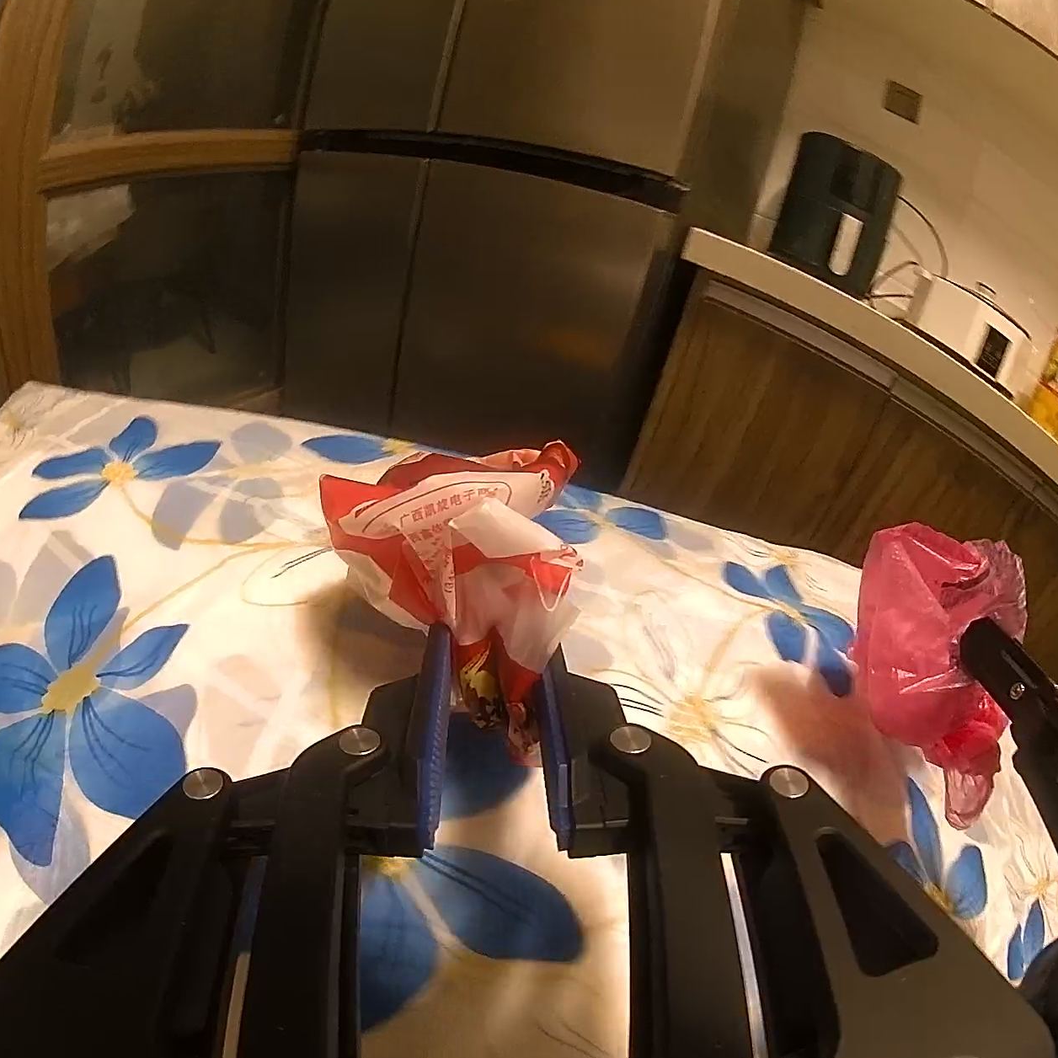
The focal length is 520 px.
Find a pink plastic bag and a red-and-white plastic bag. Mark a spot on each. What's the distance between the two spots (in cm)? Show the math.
Pink plastic bag: pixel (924, 583), depth: about 12.7 cm
Red-and-white plastic bag: pixel (442, 541), depth: about 11.5 cm
Difference across the image: about 15.4 cm
Depth difference = 12.7 - 11.5 = 1.2 cm
Distance = sqrt(difference across the image^2 + depth difference^2) = sqrt(15.4^2 + 1.2^2) = 15.4 cm
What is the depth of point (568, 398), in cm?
68.5
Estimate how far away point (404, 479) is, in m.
0.13
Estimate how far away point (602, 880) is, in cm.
11.8
